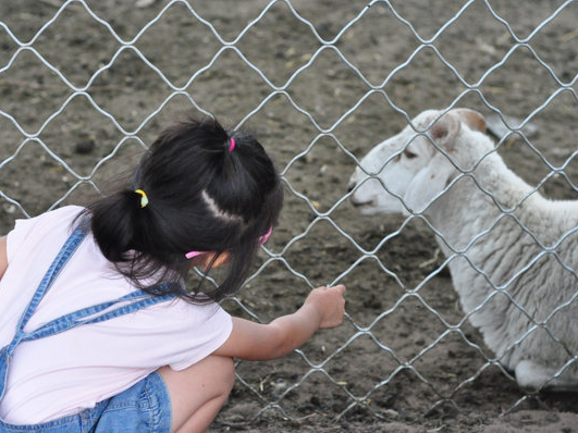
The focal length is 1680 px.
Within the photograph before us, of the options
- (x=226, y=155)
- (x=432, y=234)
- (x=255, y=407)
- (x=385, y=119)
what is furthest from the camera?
(x=385, y=119)

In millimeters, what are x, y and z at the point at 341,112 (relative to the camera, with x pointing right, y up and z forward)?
(279, 555, 8999)

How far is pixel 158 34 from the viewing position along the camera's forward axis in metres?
10.2

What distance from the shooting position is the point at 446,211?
6560mm

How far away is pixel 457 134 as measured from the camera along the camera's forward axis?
20.4 feet

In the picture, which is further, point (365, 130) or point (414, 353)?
point (365, 130)

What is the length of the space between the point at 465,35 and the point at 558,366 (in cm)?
496

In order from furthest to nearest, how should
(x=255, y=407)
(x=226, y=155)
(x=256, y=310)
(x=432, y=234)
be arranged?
(x=432, y=234)
(x=256, y=310)
(x=255, y=407)
(x=226, y=155)

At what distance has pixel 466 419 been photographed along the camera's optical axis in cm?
518

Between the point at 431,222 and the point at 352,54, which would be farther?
the point at 352,54

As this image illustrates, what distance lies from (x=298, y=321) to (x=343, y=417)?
1.12 meters

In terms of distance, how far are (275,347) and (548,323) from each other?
220 centimetres

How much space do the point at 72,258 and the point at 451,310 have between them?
10.6ft

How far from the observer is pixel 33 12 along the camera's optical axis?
10359 mm

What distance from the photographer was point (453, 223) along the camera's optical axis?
21.5 ft

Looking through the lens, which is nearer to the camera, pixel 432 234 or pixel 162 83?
pixel 432 234

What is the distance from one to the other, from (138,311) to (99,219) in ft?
0.76

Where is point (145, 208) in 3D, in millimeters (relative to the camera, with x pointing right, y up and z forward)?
(-293, 17, 3443)

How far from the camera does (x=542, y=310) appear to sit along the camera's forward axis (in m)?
6.09

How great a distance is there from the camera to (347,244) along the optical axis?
7229 mm

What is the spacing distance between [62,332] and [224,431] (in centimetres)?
148

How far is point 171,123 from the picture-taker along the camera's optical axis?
369cm

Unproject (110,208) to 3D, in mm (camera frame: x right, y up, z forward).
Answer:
(-367, 17, 3461)
